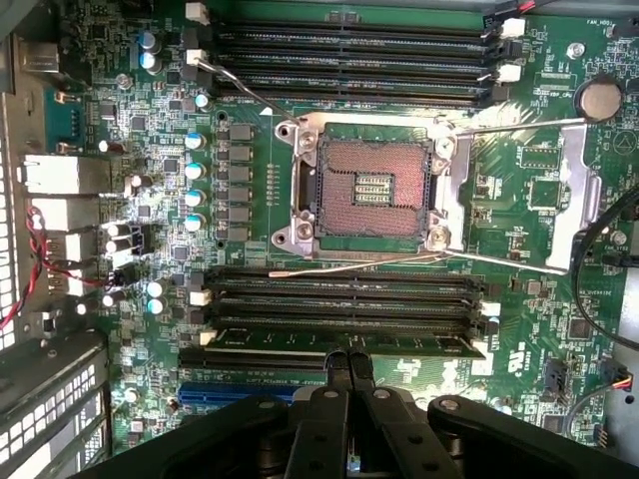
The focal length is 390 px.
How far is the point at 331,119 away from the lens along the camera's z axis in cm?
20.1

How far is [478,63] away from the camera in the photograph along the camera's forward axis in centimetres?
19.3

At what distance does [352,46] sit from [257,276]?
12.7cm

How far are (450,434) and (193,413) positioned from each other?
0.567ft

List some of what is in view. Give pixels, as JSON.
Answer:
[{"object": "seated ram", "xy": [349, 343]}]

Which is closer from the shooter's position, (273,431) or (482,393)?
(273,431)

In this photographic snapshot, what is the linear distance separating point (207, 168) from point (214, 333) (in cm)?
8.5

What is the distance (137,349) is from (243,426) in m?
0.156

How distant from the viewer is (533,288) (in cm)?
21.2

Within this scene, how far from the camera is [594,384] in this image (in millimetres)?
222

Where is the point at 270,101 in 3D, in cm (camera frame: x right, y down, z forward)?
(-2.5, -7.2, 19.9)

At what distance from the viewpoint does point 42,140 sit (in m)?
0.187

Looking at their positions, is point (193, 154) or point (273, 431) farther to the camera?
point (193, 154)

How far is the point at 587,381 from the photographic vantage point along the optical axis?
22.1cm

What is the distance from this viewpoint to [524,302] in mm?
215

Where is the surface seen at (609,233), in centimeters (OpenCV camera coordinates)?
(15.6, -0.6, 20.9)

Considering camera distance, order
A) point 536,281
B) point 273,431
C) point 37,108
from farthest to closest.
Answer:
point 536,281, point 37,108, point 273,431

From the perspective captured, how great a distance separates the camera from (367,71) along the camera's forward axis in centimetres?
19.5
